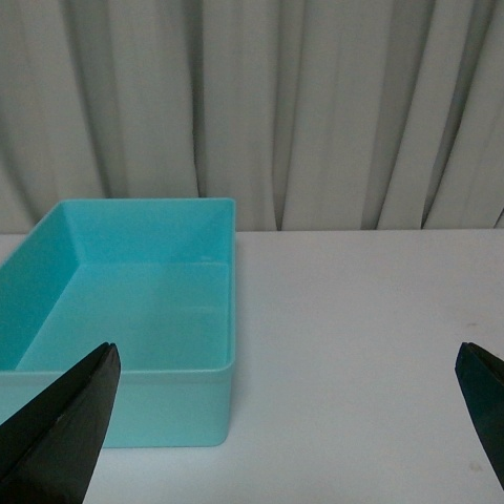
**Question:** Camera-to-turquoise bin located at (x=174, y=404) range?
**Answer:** 30.7 cm

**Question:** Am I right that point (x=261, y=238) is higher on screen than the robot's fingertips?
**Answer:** yes

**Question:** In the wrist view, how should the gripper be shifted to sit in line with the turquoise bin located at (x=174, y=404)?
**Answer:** left: 5.9 cm and down: 17.7 cm

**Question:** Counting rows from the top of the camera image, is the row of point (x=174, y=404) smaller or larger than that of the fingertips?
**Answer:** larger

